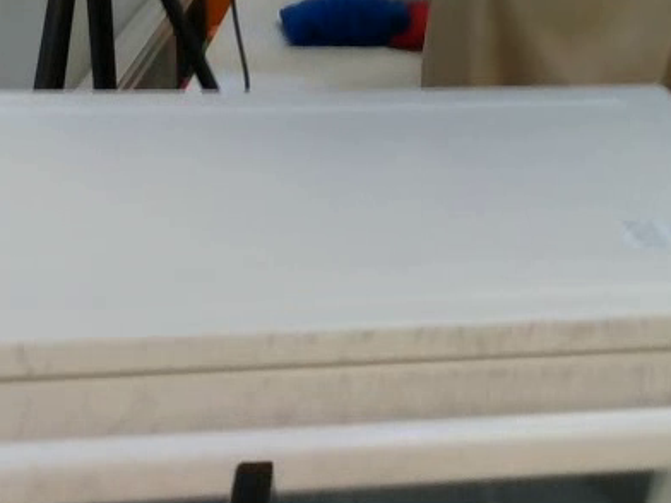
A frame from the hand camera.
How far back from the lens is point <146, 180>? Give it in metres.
0.557 m.
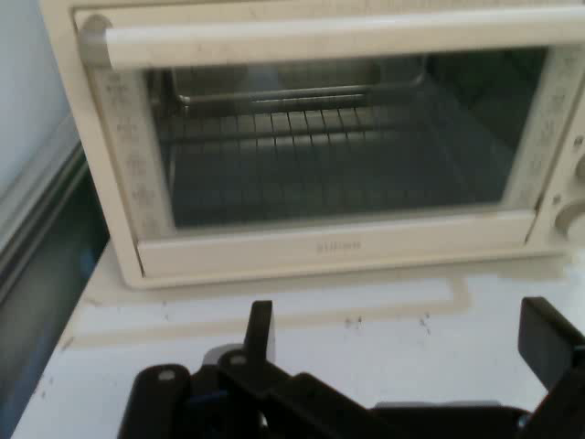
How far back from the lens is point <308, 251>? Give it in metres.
0.553 m.
